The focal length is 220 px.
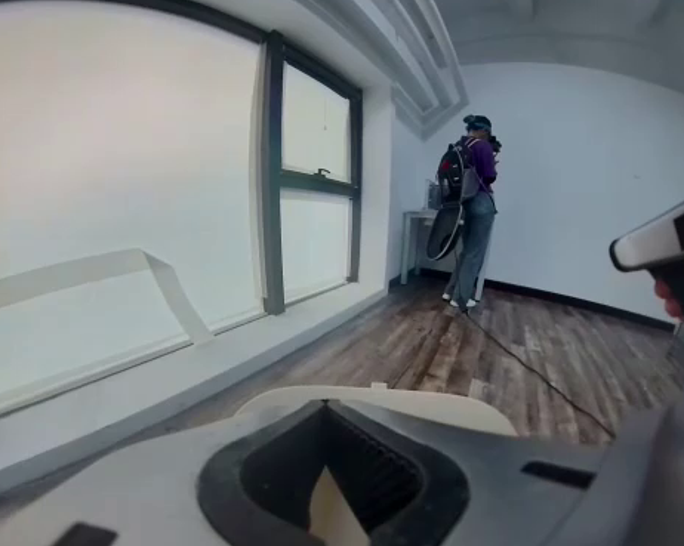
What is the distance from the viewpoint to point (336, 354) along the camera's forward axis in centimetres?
107.6

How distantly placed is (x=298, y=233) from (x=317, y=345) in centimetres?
74.8

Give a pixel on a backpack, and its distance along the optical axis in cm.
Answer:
[452,172], 154.0 cm

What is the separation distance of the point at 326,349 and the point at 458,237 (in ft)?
3.899

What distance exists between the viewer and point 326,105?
1.454 meters

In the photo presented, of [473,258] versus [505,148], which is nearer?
[473,258]

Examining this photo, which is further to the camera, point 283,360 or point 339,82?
point 339,82

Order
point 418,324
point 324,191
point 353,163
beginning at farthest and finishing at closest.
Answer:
point 353,163
point 324,191
point 418,324

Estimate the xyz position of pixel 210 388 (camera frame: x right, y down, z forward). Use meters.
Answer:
(-0.504, 0.448, 0.711)

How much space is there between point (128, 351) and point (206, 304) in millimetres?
438

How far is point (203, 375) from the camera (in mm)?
716

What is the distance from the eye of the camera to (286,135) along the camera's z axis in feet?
4.018

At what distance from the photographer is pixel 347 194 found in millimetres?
1781

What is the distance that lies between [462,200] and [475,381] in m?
1.187

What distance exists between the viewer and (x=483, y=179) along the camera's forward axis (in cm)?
143.1

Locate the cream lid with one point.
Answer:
[436,413]

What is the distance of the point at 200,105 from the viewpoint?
79.8 centimetres

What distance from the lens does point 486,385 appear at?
0.841m

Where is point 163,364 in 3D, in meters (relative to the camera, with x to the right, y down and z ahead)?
(-0.755, 0.387, 0.728)
